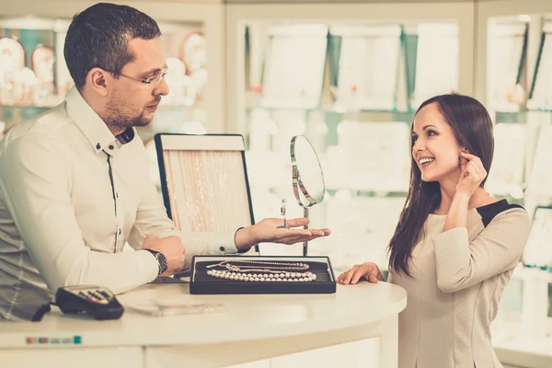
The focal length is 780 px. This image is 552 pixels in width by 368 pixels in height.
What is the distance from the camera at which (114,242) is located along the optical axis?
7.46 ft

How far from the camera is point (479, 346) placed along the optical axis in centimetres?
218

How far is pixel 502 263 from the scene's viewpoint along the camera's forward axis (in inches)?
84.8

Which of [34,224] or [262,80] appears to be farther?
[262,80]

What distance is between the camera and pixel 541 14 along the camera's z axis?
3570 mm

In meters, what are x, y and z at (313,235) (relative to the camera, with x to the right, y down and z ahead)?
(0.11, 0.15, 2.28)

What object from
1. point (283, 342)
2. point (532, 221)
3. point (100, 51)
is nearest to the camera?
point (283, 342)

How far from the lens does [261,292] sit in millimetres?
2018

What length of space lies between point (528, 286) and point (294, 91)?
5.06ft

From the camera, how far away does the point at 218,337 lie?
1653 millimetres

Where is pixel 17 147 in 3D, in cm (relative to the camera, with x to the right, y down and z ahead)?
(-66, -9, 201)

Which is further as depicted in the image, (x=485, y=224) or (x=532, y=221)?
(x=532, y=221)

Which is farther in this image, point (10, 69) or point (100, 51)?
point (10, 69)

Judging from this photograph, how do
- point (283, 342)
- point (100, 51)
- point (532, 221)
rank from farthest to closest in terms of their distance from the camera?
point (532, 221)
point (100, 51)
point (283, 342)

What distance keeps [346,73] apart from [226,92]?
67 centimetres

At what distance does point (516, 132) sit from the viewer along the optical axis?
12.5 feet

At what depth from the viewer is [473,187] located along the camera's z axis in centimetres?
225

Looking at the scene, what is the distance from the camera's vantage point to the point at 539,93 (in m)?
3.77

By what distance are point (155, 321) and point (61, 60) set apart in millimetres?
2687

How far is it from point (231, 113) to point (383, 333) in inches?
83.1

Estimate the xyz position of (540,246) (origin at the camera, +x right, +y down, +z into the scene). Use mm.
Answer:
(1263, 296, 3742)

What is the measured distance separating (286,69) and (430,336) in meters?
2.22

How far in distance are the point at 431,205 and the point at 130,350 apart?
3.78 ft
